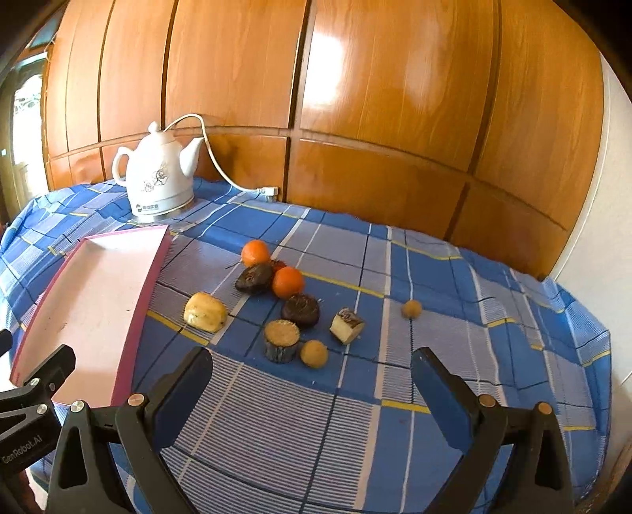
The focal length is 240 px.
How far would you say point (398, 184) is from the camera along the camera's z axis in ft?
1.487

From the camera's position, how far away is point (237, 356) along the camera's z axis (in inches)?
8.69

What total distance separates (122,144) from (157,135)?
394 millimetres

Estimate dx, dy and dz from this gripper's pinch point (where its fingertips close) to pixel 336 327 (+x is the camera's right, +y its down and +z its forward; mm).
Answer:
(26, 16, 118)

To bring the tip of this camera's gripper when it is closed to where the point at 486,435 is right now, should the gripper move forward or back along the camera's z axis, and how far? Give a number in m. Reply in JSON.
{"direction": "back", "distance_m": 0.084}

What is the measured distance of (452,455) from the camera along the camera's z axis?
5.97 inches

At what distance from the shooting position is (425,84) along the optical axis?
0.311m

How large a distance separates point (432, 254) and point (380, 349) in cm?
26.7

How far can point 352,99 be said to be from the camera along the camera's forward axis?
1.213 feet

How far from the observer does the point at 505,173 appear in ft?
1.180

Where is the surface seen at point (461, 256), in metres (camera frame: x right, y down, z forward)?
(0.324, -0.042, 0.447)

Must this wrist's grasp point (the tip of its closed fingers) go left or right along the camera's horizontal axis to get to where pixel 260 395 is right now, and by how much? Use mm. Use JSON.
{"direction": "left", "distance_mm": 45}

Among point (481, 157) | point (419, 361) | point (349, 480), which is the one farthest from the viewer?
point (481, 157)

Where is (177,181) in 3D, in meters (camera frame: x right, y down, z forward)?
(-0.254, -0.181, 0.388)

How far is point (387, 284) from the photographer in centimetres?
34.0

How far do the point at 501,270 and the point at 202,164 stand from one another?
764mm

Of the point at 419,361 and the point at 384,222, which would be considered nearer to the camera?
the point at 419,361

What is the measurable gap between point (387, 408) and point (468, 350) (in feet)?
0.499

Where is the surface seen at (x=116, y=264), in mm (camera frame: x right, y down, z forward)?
(-298, -18, 285)

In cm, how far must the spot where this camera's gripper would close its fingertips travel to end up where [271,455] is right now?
11.1

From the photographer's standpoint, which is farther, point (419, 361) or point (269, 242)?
point (269, 242)

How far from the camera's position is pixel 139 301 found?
213 mm

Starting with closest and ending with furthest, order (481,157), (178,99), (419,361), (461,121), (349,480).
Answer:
(419,361) < (349,480) < (461,121) < (481,157) < (178,99)

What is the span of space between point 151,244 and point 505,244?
2.434ft

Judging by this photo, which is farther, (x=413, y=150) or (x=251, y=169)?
(x=251, y=169)

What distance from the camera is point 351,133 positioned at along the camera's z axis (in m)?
0.414

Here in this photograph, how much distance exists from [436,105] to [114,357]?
61.9 cm
